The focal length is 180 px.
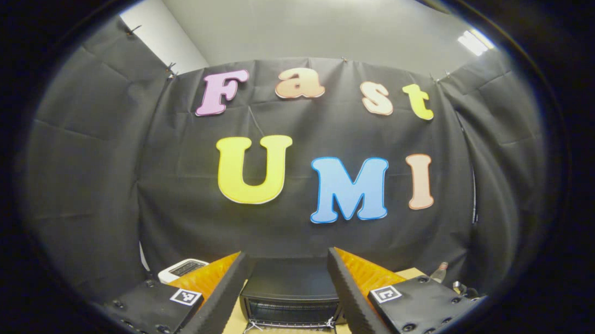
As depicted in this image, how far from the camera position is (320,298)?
1.048ft

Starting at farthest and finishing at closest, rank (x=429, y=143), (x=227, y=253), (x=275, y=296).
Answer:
(x=429, y=143), (x=227, y=253), (x=275, y=296)

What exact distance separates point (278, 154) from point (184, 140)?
1.669 ft

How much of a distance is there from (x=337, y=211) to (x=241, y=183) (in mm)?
426

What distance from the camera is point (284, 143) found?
753 millimetres

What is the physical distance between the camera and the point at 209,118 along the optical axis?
790 mm

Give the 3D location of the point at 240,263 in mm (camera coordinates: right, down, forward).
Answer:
(-43, 87, 113)

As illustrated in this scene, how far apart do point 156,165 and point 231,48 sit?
7.170 ft

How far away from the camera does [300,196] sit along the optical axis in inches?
28.05

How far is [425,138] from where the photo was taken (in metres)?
0.779

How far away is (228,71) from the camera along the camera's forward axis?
0.860 m

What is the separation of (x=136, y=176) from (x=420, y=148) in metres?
1.550

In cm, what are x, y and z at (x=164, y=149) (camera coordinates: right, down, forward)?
(-70.1, -11.4, 73.3)

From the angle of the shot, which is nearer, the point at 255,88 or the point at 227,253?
the point at 227,253

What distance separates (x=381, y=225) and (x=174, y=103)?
136.9cm

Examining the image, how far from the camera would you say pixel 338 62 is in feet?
2.826

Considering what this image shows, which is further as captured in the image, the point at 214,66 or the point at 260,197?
the point at 214,66

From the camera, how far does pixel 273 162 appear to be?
2.402 ft

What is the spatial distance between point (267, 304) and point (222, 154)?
690 millimetres

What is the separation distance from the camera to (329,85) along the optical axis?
2.691 feet

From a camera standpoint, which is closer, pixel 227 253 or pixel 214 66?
pixel 227 253

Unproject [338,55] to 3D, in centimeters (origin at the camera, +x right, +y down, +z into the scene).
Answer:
(59.6, -171.9, 188.2)

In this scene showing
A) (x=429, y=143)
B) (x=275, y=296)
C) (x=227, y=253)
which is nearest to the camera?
(x=275, y=296)
